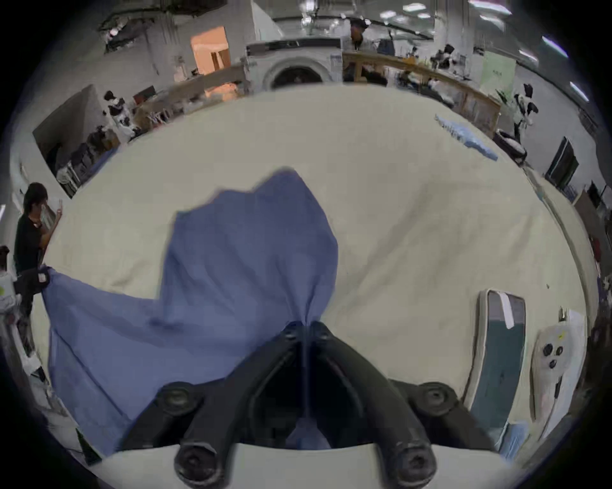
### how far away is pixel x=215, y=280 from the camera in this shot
approximately 18.7 centimeters

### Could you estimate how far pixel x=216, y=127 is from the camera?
approximately 34.8 centimeters

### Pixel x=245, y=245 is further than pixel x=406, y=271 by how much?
approximately 6.3 centimeters

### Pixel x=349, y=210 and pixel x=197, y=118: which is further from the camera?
pixel x=197, y=118

